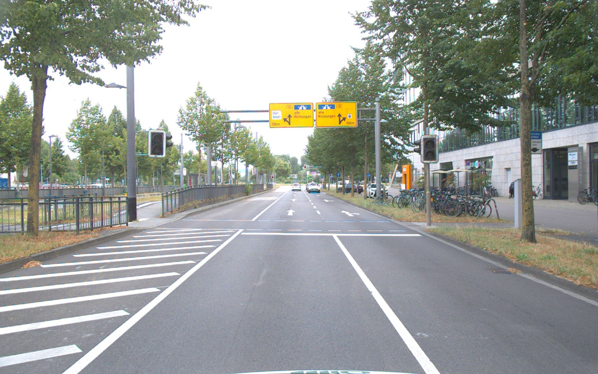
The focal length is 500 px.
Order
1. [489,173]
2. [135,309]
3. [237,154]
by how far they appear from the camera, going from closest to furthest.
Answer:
[135,309], [489,173], [237,154]

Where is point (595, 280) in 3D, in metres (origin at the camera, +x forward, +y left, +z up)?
(7.26, -4.21, -1.33)

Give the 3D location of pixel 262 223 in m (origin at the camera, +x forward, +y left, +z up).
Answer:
(18.81, 1.56, -1.42)

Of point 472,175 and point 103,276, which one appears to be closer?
point 103,276

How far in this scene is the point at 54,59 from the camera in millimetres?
9499

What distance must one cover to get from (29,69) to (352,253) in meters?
8.01

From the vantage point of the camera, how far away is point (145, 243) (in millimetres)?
12539

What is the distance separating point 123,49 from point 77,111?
33.7m

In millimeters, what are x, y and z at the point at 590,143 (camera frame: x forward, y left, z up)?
(32372, -18424, 2460)

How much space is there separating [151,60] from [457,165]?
170 ft

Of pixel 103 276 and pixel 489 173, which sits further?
pixel 489 173

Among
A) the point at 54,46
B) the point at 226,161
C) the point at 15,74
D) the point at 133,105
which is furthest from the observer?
the point at 226,161

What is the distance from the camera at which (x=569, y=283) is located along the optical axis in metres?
7.76

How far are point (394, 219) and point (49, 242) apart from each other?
1373cm

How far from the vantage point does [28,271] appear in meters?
8.57

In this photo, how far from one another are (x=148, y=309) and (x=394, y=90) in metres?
38.1

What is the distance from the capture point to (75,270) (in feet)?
28.5

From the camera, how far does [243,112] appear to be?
1442 inches

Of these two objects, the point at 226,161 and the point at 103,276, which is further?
the point at 226,161

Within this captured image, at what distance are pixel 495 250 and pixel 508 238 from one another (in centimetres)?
176

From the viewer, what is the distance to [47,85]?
1210cm

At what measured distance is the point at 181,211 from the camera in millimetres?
23520

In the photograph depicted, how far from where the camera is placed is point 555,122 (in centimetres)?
3660
